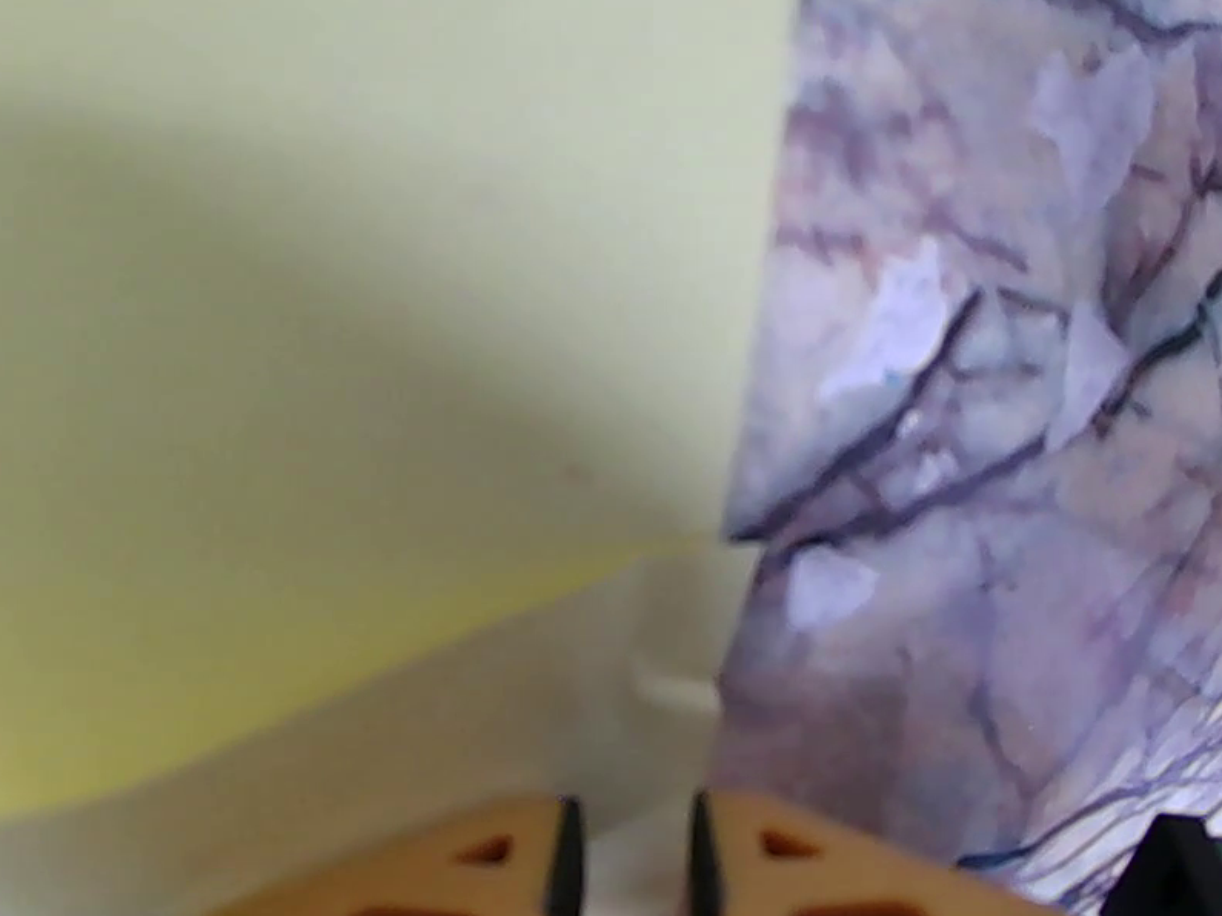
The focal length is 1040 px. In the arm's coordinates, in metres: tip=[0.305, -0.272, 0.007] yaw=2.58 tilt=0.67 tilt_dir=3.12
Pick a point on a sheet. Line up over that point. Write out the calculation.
Sheet: at (208, 26)
Where the gripper would land: (577, 792)
Error right in the image ≈ -0.030 m
Error up in the image ≈ 0.068 m
Image right, in the arm's axes = (cos(yaw), sin(yaw)) = (cos(2.58), sin(2.58)) = (-0.846, 0.533)
Image up, in the arm's axes = (-sin(yaw), cos(yaw)) = (-0.533, -0.846)
Move = error right · image right + error up · image up = -0.030 · (-0.846, 0.533) + 0.068 · (-0.533, -0.846) = (-0.011, -0.074) m
New position = tip + move = (0.305, -0.272) + (-0.011, -0.074) = (0.294, -0.346) m
Distance to move = √((-0.011)² + (-0.074)²) = 0.075 m
Lined up to begin with (within 0.02 m)? 0.075 ≥ 0.02, so no
